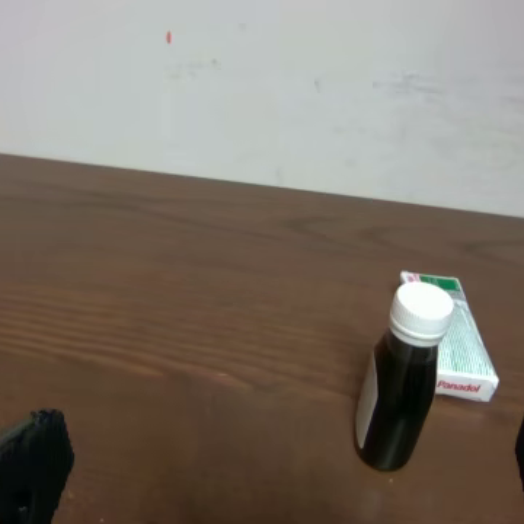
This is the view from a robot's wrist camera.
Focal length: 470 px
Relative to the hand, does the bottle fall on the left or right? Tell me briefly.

Right.

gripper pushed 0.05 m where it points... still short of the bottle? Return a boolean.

True

